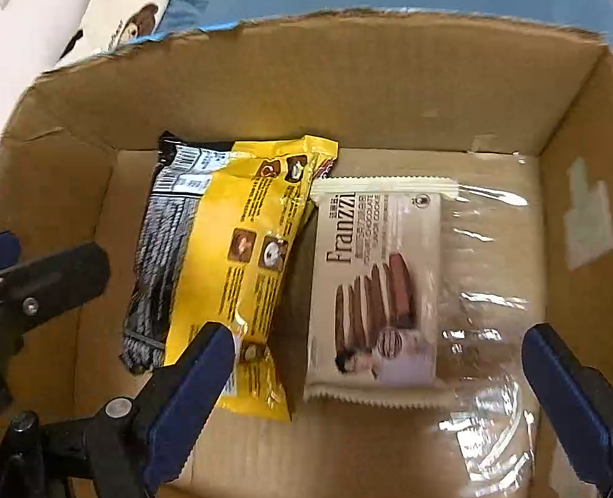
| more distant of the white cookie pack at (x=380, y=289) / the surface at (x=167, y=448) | white cookie pack at (x=380, y=289) |
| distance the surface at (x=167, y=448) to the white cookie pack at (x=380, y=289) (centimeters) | 12.4 |
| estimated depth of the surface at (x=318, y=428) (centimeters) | 19.3 |
